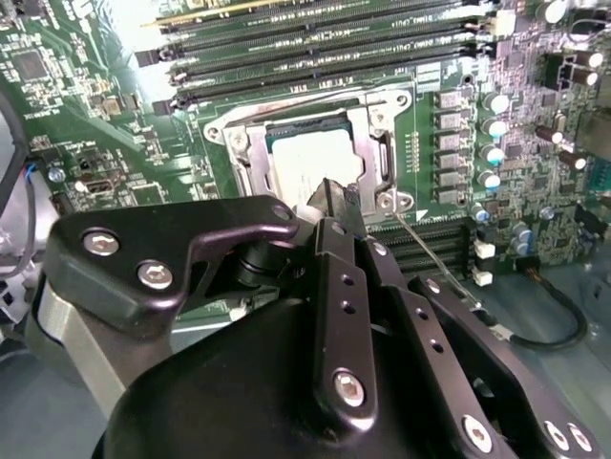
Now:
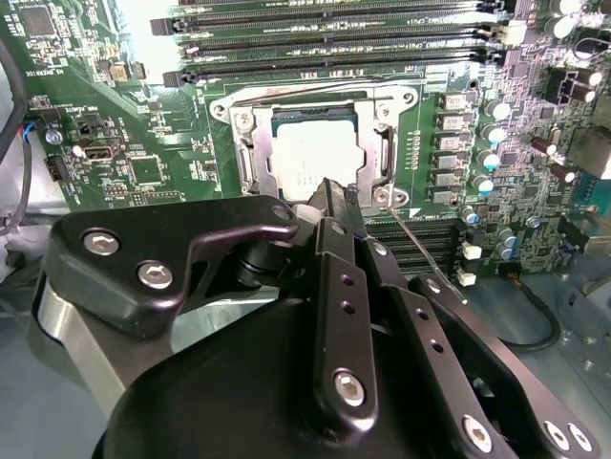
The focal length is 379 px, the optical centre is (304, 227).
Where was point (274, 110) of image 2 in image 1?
[267, 127]
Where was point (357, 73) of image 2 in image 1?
[347, 81]
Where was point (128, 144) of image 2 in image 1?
[128, 175]
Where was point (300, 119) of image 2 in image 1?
[294, 132]
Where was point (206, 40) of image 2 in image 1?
[193, 65]
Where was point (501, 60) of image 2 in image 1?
[493, 52]
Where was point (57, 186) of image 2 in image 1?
hidden
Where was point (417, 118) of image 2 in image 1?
[413, 119]
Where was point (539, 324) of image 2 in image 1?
[565, 320]
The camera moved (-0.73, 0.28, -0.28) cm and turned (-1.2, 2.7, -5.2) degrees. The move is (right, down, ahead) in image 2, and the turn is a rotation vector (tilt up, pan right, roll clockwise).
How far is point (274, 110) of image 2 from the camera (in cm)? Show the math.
In image 1: (267, 127)
Lens distortion: small
Corrected for the turn = (267, 127) rotated by (1.2, -2.7, 5.2) degrees = (258, 114)
Shift in x = 258 − 274 = -16 px
Pixels from centre = 258 − 304 = -46 px
Depth = (focal length × move right − pixels from centre × move ahead) / shift = (379 × (-0.73) − (-46) × (-0.28)) / (-16) = (-276.67 − 12.88) / (-16) = -289.55 / (-16) = 18.1 cm
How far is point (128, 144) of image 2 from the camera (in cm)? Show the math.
In image 1: (128, 175)
Lens distortion: small
Corrected for the turn = (128, 175) rotated by (1.2, -2.7, 5.2) degrees = (111, 149)
Shift in x = 111 − 128 = -17 px
Pixels from centre = 111 − 304 = -193 px
Depth = (focal length × move right − pixels from centre × move ahead) / shift = (379 × (-0.73) − (-193) × (-0.28)) / (-17) = (-276.67 − 54.04) / (-17) = -330.71 / (-17) = 19.5 cm
